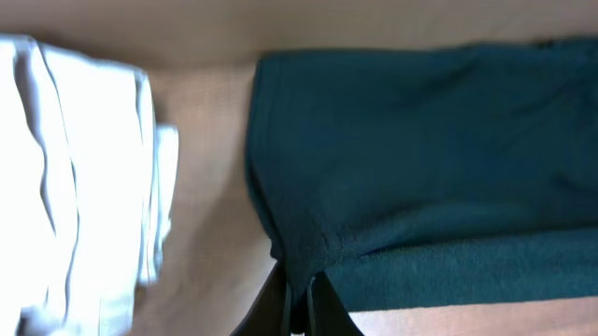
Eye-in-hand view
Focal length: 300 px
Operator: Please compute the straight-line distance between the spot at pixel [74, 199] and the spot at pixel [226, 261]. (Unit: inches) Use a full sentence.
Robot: As the crow flies, the spot at pixel [74, 199] to the spot at pixel [226, 261] is 6.2 inches.
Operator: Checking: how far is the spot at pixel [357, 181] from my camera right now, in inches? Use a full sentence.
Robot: Relative to the camera, the spot at pixel [357, 181] sits at a depth of 14.2 inches.
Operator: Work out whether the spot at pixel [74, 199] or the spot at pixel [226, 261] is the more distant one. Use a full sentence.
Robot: Comparing the spot at pixel [226, 261] and the spot at pixel [74, 199], the more distant object is the spot at pixel [226, 261].
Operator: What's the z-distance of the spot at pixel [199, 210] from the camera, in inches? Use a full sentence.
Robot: The depth of the spot at pixel [199, 210] is 13.6 inches.
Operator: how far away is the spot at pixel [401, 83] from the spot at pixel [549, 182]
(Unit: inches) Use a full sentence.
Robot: The actual distance between the spot at pixel [549, 182] and the spot at pixel [401, 83] is close to 9.2 inches.
